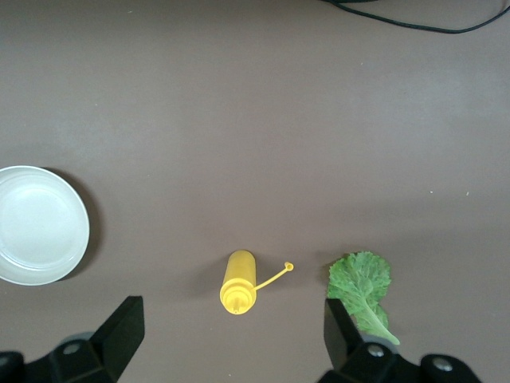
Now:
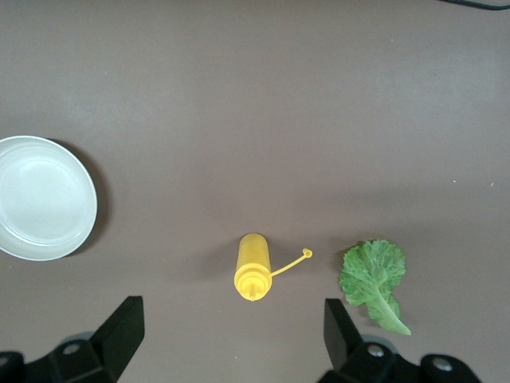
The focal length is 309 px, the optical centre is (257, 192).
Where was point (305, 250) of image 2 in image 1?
[287, 264]
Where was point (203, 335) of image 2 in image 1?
[196, 354]
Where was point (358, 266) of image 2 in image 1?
[344, 278]
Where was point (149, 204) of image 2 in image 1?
[139, 226]
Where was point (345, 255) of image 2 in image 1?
[330, 268]
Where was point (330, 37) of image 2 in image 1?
[304, 63]
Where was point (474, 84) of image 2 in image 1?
[442, 101]
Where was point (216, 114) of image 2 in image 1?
[200, 138]
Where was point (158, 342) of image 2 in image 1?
[151, 363]
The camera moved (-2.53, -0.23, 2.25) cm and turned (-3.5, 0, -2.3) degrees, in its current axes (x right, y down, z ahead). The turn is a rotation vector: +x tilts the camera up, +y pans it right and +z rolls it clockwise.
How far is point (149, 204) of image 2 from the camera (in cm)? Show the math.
Match in image 1: (139, 226)
Lens distortion: small
With the camera's turn undone = (139, 226) rotated by (3.5, 0, 2.3) degrees = (139, 202)
Disparity in x = 139 - 149 = -10 px
Pixels from centre = 139 - 257 = -118 px
Depth = (focal length * move right - pixels from centre * move ahead) / disparity = (309 * (-2.53) - (-118) * 2.25) / (-10) = (-781.77 - (-265.5)) / (-10) = -516.27 / (-10) = 51.6 cm
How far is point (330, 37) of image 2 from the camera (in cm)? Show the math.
Match in image 1: (304, 63)
Lens distortion: small
With the camera's turn undone = (304, 63) rotated by (3.5, 0, 2.3) degrees = (311, 42)
Disparity in x = 311 - 330 = -19 px
Pixels from centre = 311 - 257 = 54 px
Depth = (focal length * move right - pixels from centre * move ahead) / disparity = (309 * (-2.53) - 54 * 2.25) / (-19) = (-781.77 - 121.5) / (-19) = -903.27 / (-19) = 47.5 cm
